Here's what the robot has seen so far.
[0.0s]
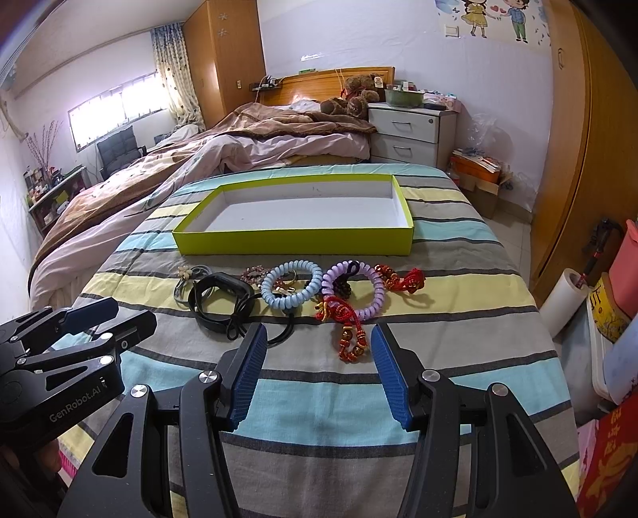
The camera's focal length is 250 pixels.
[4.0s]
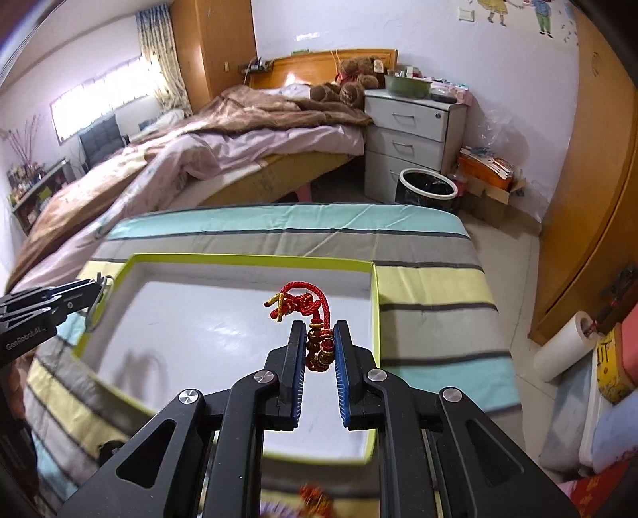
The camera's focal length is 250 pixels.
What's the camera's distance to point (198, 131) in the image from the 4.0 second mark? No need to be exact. 27 inches
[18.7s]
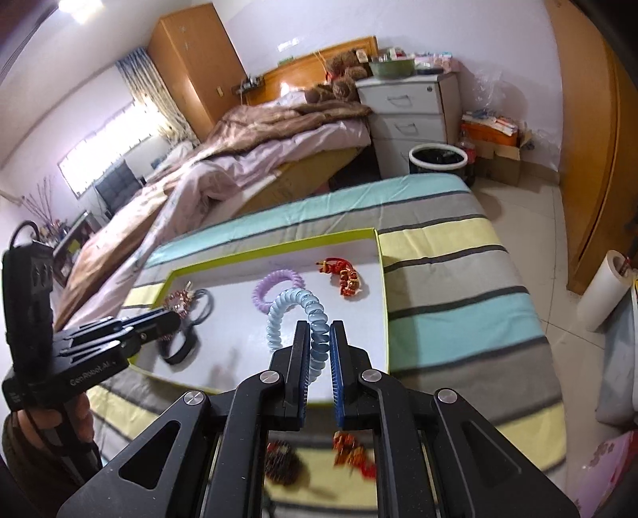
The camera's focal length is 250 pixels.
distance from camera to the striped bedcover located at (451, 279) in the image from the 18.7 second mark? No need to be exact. 8 inches
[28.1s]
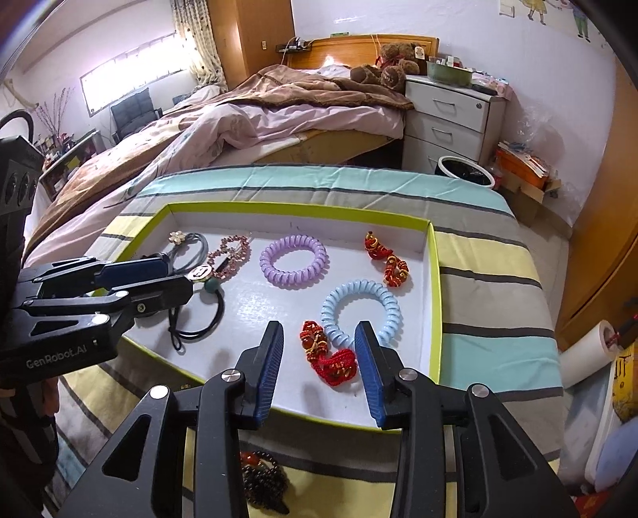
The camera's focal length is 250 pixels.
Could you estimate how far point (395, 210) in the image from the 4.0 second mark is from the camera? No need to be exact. 12 inches
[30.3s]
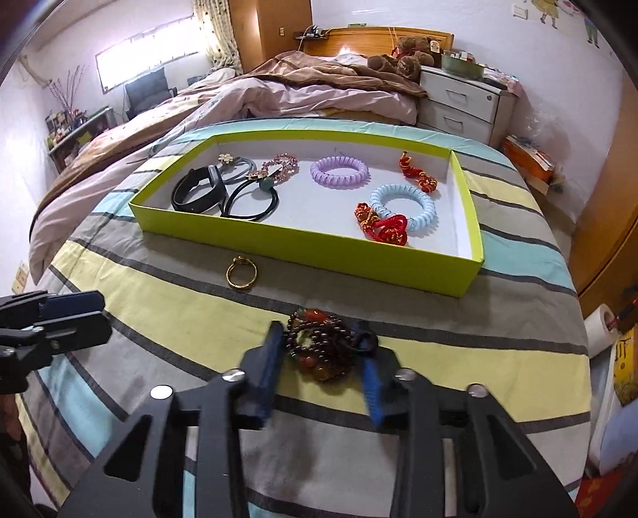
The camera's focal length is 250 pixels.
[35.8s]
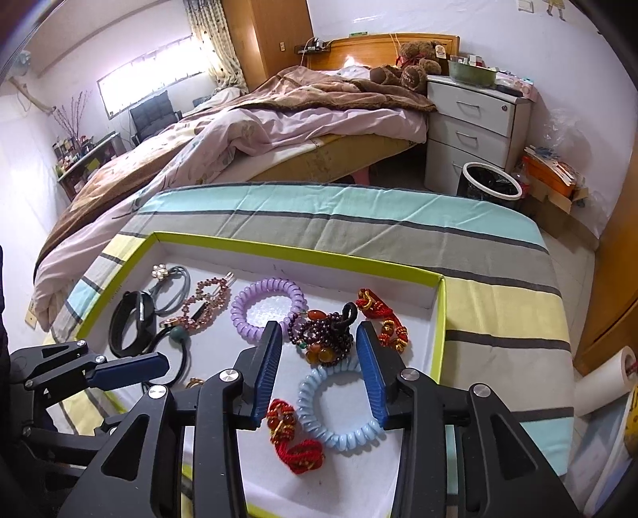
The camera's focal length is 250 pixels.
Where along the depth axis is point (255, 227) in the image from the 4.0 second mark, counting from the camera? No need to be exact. 12 inches
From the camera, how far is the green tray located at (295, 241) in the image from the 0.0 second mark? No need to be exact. 10 inches
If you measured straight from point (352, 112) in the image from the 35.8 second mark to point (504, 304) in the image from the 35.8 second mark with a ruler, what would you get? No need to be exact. 33 inches
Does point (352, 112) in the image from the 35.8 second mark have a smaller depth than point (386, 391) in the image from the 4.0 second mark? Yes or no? no
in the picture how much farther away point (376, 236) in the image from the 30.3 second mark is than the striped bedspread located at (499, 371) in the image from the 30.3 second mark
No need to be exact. 2 inches
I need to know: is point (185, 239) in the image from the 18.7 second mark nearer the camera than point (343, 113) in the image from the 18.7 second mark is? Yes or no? yes
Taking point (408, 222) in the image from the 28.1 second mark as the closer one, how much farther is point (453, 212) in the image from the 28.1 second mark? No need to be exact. 2 inches
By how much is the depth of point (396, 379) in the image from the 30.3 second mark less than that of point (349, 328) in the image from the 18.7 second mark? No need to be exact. 5 inches
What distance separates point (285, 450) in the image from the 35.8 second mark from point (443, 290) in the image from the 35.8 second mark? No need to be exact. 5 inches
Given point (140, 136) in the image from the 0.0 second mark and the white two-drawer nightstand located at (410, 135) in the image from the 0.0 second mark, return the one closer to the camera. the white two-drawer nightstand located at (410, 135) in the image from the 0.0 second mark
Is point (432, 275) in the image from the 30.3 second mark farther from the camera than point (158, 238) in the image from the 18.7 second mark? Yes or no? no
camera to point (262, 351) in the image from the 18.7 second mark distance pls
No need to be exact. 8 inches
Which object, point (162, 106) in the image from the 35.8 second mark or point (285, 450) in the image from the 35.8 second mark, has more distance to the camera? point (162, 106) in the image from the 35.8 second mark
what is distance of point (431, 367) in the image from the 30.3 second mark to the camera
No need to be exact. 4 inches
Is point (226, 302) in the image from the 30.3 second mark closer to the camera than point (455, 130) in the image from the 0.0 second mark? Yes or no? yes
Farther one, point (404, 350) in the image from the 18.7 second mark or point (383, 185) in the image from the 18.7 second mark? point (383, 185) in the image from the 18.7 second mark
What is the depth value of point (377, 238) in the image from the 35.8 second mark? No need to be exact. 8 inches
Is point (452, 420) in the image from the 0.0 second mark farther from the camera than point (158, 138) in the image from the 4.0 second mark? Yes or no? no
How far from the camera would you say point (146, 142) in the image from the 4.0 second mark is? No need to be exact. 52 inches
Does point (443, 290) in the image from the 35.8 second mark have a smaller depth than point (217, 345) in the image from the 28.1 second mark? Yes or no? yes
